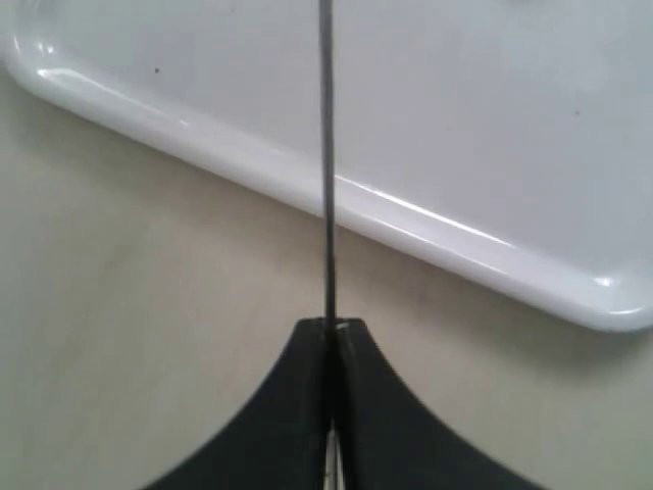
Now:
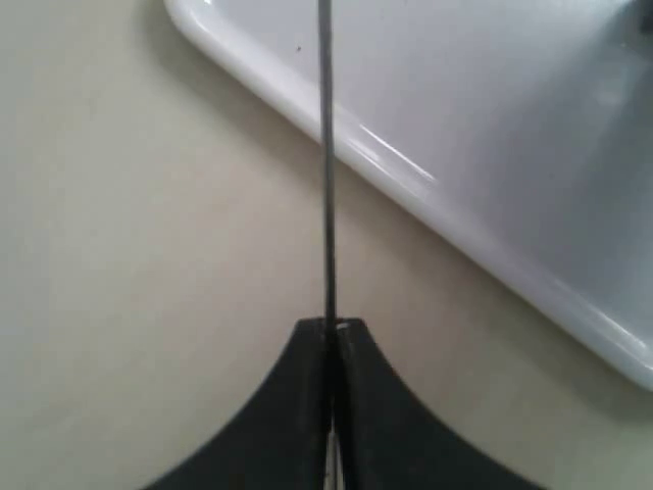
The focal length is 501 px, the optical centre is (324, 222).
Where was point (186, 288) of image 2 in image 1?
[108, 347]
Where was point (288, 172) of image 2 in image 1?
[178, 202]
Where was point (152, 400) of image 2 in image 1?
[106, 464]
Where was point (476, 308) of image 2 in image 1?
[403, 289]
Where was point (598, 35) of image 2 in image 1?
out of view
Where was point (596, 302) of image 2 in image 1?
[526, 249]
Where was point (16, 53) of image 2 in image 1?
out of view
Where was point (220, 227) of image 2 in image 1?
[126, 277]
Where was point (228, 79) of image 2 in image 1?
[94, 125]
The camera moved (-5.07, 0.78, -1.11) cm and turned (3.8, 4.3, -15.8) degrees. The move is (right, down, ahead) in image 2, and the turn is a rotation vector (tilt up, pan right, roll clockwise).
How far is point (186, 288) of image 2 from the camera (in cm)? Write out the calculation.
Match in image 1: (108, 347)
Lens distortion: small
Without the rotation = (108, 347) rotated by (-3.8, -4.3, 15.8) degrees = (26, 315)
Shift in x = 26 - 186 = -160 px
Pixels from centre = 26 - 324 = -298 px
Depth = (focal length * move right - pixels from centre * move ahead) / shift = (501 * (-5.07) - (-298) * (-1.11)) / (-160) = (-2540.07 - 330.78) / (-160) = -2870.85 / (-160) = 17.9 cm
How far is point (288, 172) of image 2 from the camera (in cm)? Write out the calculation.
Match in image 1: (178, 202)
Lens distortion: small
Without the rotation = (178, 202) rotated by (-3.8, -4.3, 15.8) degrees = (144, 190)
Shift in x = 144 - 288 = -144 px
Pixels from centre = 144 - 324 = -180 px
Depth = (focal length * move right - pixels from centre * move ahead) / shift = (501 * (-5.07) - (-180) * (-1.11)) / (-144) = (-2540.07 - 199.8) / (-144) = -2739.87 / (-144) = 19.0 cm
